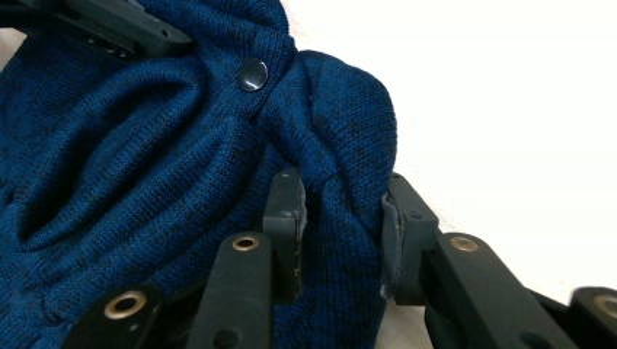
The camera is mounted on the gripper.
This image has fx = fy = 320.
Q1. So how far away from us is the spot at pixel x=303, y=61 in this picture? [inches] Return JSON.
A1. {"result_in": 4}

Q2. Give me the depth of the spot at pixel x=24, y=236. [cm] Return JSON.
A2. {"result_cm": 12}

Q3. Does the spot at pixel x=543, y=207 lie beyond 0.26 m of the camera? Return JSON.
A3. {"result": false}

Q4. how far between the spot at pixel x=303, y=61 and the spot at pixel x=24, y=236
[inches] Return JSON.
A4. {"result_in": 5}

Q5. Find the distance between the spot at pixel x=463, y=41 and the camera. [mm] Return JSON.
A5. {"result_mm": 130}

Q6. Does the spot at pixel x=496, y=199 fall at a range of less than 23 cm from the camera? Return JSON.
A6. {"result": true}

